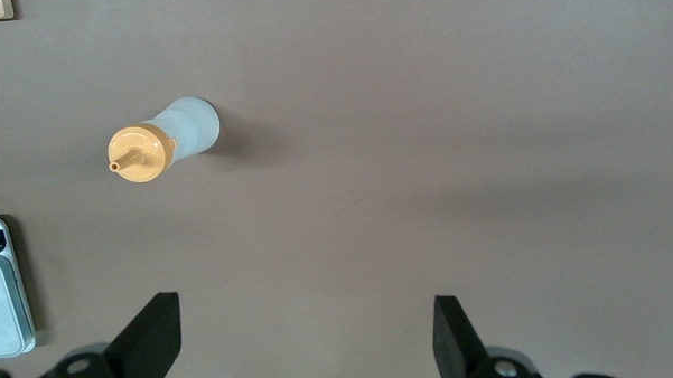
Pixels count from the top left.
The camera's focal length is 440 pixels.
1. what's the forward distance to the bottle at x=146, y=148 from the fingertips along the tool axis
228 mm.
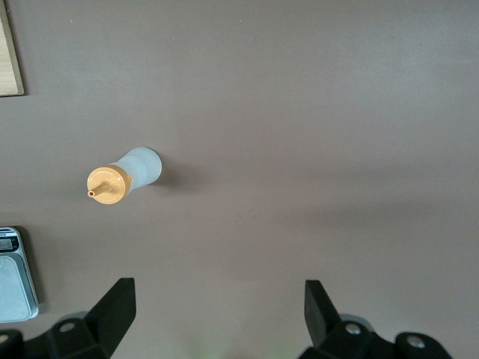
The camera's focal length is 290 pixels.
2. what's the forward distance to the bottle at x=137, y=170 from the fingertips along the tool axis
280 mm.
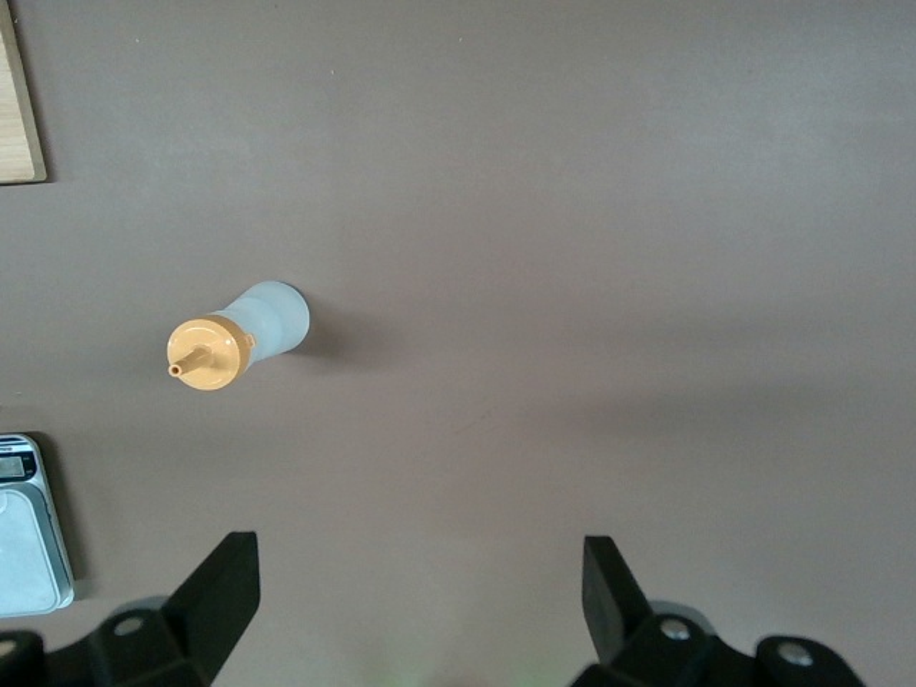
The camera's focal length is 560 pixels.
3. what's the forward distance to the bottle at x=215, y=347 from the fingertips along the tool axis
228 mm.
